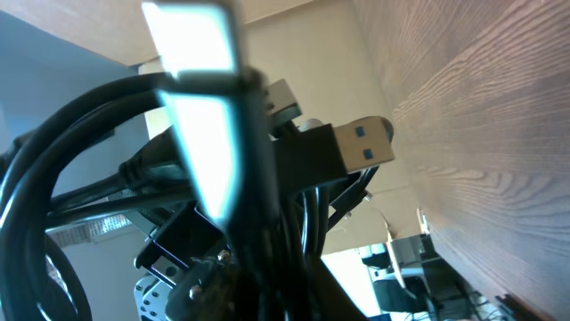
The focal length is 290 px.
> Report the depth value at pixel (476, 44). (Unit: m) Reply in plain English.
Seen from the camera, pixel (476, 44) lies at a depth of 0.33m.
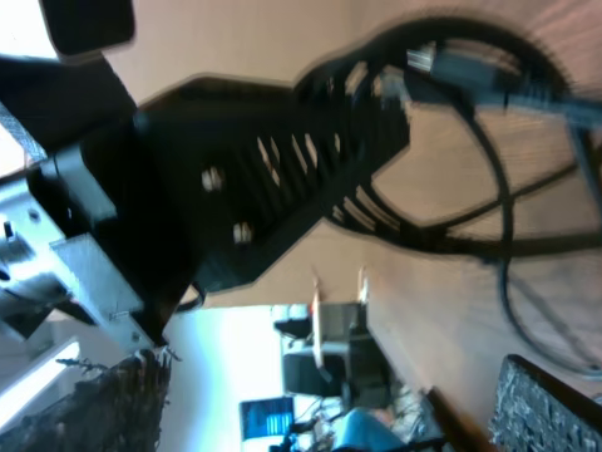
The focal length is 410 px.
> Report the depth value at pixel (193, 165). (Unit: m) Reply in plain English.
Seen from the camera, pixel (193, 165) lies at a depth of 0.13m.
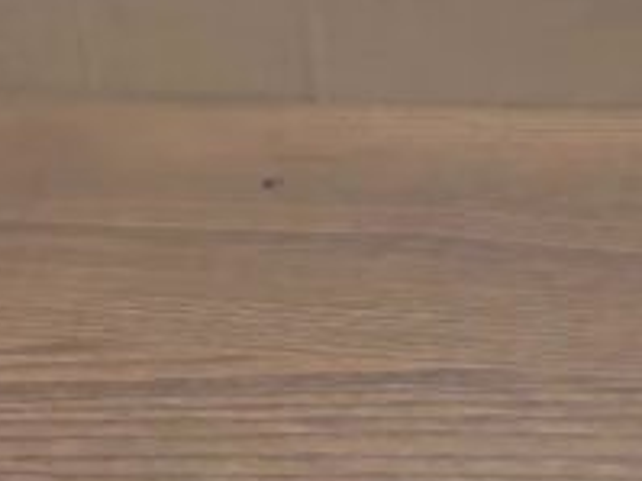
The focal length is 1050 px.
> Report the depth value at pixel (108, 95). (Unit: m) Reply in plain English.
Seen from the camera, pixel (108, 95) lies at a depth of 0.69m.
